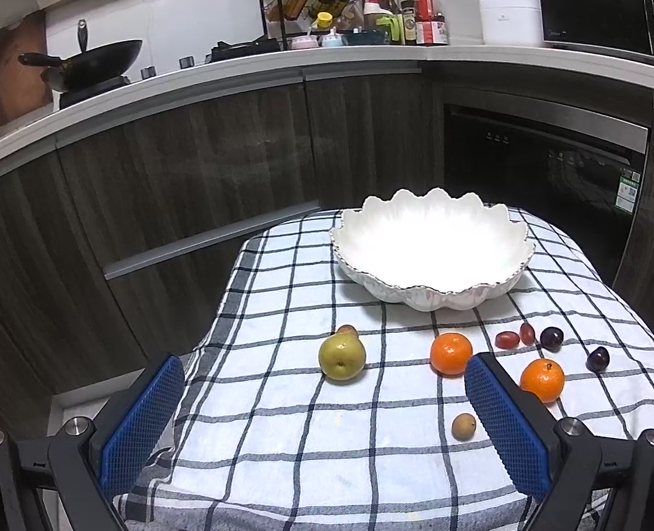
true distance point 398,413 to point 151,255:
69.1 centimetres
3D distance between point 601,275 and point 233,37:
137.6 centimetres
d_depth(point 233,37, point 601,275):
46.2 centimetres
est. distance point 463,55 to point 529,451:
88.1 centimetres
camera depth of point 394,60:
78.0 centimetres
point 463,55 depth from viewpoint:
67.8 centimetres
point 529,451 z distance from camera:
6.3 centimetres
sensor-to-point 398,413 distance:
29.5 centimetres
